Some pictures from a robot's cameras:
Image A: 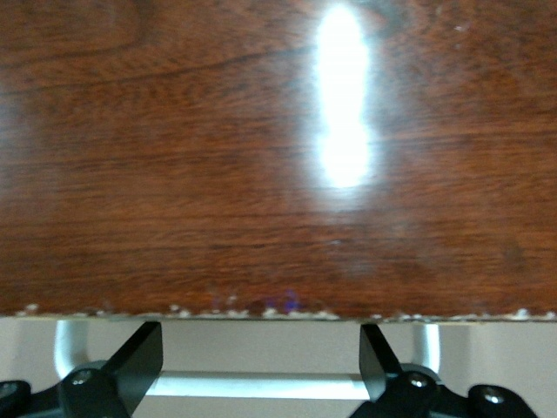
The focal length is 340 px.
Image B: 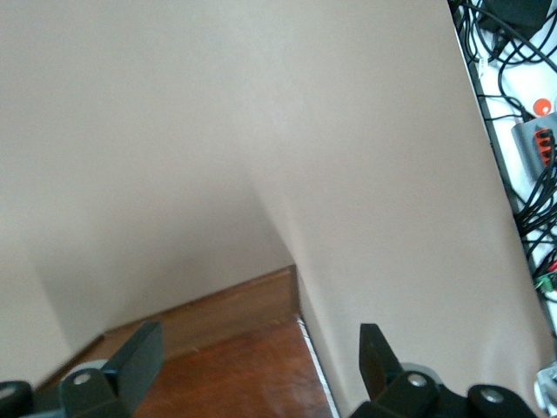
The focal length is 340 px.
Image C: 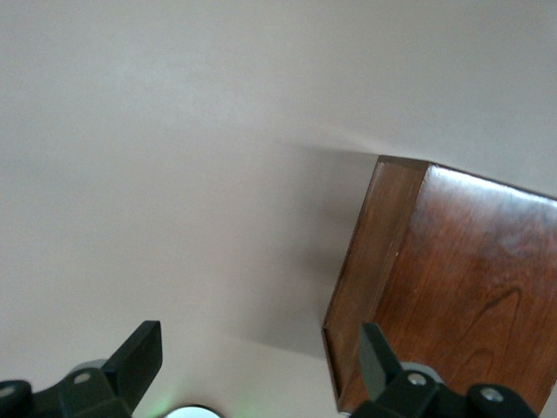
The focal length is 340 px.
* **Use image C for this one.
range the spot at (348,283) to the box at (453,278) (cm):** 18.9
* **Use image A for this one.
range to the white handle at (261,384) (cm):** 14.3
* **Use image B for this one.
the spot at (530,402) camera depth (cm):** 56.1
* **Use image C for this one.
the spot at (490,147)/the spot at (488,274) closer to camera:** spot at (488,274)
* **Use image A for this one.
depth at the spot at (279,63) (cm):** 11.4
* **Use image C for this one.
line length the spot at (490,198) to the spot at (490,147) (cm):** 25.0
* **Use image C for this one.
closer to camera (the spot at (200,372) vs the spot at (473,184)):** spot at (473,184)
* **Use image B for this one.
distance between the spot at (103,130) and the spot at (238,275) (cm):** 31.6
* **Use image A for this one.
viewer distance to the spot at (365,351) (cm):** 13.8
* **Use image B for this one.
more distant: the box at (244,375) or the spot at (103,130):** spot at (103,130)
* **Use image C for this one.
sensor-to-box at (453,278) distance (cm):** 40.7
